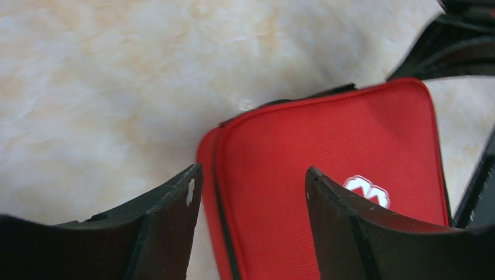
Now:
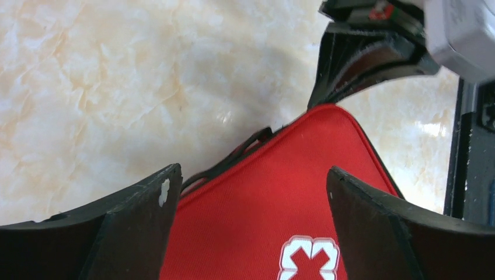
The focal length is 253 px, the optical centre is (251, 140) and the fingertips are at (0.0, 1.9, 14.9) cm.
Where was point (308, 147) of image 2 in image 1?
[381, 107]
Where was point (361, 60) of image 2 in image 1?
[461, 49]
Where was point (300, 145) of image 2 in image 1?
[374, 105]
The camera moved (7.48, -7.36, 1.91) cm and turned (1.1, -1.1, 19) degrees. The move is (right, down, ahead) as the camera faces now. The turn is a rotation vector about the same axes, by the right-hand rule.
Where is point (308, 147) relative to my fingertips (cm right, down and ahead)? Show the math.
Match in image 1: (381, 107)
Lens distortion: small
Without the rotation = (381, 107) rotated by (-1.1, 1.1, -19) degrees = (369, 70)
Shift in y = 70 - 147 = -77 px
Pixels from centre = 70 - 140 = -70 px
Depth = (focal length * move down - pixels from centre * move ahead) / shift = (253 * (-7.36) - (-70) * 1.91) / (-77) = (-1862.08 - (-133.7)) / (-77) = -1728.38 / (-77) = 22.4 cm
Right of the camera = (x - centre x) * depth / focal length = (308 - 251) * 22.4 / 253 = 5.0 cm
Down from the camera = (y - centre y) * depth / focal length = (147 - 140) * 22.4 / 253 = 0.6 cm
From the fingertips = (right, down, depth) - fingertips = (5.0, 0.6, 22.4) - (0.0, 1.9, 14.9) = (5.0, -1.3, 7.5) cm
Between the fingers? no
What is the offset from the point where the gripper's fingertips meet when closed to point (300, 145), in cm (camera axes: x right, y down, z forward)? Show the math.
Match in image 1: (374, 105)
Lens distortion: small
Without the rotation = (374, 105) rotated by (-1.1, 1.1, -19) degrees = (362, 70)
Shift in y = 70 - 145 = -75 px
Pixels from centre = 70 - 140 = -70 px
Depth = (focal length * move down - pixels from centre * move ahead) / shift = (253 * (-7.36) - (-70) * 1.91) / (-75) = (-1862.08 - (-133.7)) / (-75) = -1728.38 / (-75) = 23.0 cm
Right of the camera = (x - centre x) * depth / focal length = (300 - 251) * 23.0 / 253 = 4.5 cm
Down from the camera = (y - centre y) * depth / focal length = (145 - 140) * 23.0 / 253 = 0.5 cm
From the fingertips = (right, down, depth) - fingertips = (4.5, 0.5, 23.0) - (0.0, 1.9, 14.9) = (4.5, -1.4, 8.1) cm
Between the fingers? no
